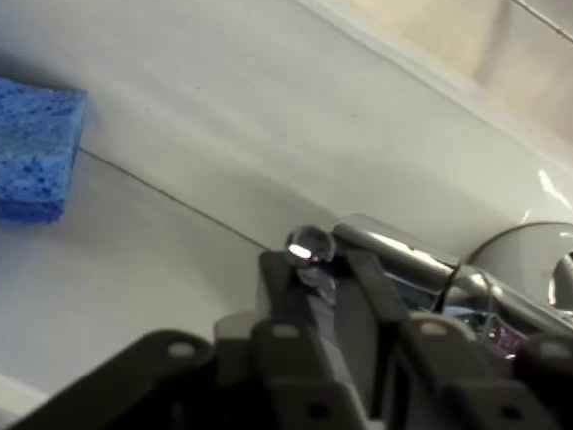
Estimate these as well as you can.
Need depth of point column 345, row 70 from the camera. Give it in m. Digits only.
0.238
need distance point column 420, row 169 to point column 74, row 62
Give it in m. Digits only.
0.124
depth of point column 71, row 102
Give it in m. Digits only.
0.240
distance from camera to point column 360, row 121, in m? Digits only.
0.250
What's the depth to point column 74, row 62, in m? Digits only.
0.238
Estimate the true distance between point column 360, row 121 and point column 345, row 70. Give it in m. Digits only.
0.020
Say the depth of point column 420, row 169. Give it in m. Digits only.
0.261
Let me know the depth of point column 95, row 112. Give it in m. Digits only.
0.250
